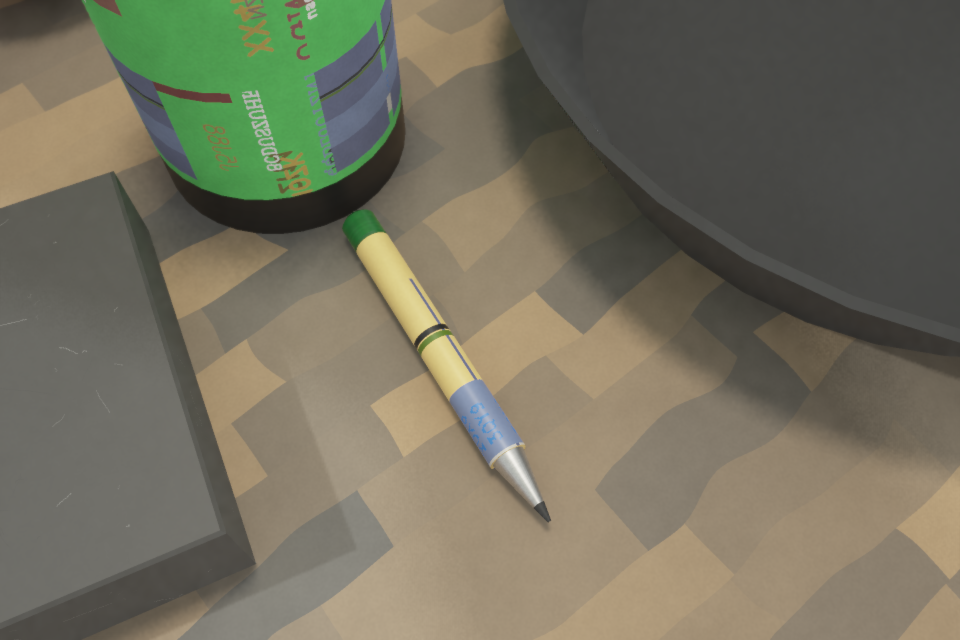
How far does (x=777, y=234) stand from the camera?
220 millimetres

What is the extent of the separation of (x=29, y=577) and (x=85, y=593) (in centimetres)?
1.1

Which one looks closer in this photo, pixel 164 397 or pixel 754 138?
pixel 164 397

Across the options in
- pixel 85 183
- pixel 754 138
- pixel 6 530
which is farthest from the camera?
pixel 754 138

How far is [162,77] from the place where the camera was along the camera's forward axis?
17.9 cm

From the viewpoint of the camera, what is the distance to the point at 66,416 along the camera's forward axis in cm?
17.2

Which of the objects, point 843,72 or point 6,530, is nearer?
point 6,530

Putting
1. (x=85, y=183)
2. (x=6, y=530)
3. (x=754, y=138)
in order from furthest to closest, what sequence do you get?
(x=754, y=138) → (x=85, y=183) → (x=6, y=530)

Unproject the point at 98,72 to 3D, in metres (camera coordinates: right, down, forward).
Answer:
(-0.112, -0.073, 0.253)

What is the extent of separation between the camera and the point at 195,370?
206 mm

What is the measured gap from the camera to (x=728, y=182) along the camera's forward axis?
0.228 meters

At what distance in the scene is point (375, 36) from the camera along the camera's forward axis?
0.193 meters

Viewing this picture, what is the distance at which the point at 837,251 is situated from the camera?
21.8cm

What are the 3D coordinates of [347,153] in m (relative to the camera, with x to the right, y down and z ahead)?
(-0.032, -0.040, 0.209)

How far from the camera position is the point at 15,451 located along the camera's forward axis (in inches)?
6.65

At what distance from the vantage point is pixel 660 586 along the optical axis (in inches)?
7.16

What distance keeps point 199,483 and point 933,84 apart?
22.2cm

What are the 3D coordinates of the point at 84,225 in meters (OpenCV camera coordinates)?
(-0.089, -0.021, 0.195)

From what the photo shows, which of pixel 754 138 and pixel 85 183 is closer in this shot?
pixel 85 183

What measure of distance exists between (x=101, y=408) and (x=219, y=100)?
0.068 metres

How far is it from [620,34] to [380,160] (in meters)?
0.086

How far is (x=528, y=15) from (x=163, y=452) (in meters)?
0.130
